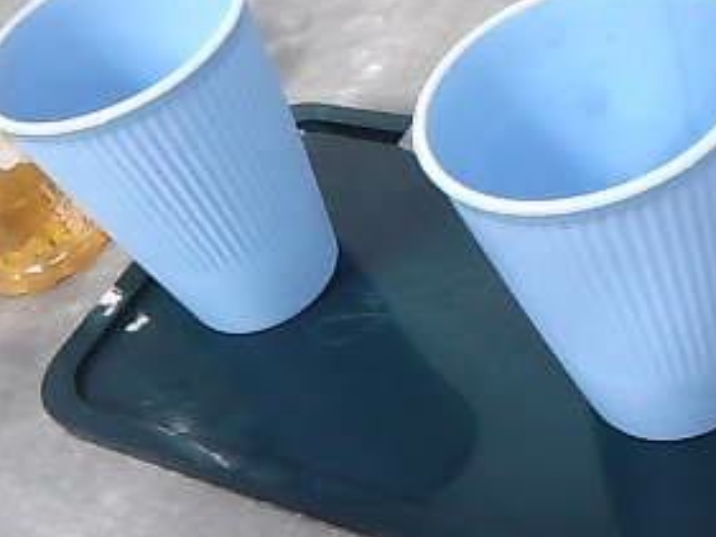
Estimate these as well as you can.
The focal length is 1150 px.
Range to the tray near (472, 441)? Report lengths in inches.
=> I'd say 13.2 in.
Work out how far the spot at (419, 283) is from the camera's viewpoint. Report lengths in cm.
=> Around 38.7 cm.
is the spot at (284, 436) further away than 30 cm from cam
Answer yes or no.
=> yes
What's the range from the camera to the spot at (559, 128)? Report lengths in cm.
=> Around 30.6 cm.
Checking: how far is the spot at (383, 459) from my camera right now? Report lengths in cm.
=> I'd estimate 34.4 cm.
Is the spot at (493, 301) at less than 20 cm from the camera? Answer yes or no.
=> no
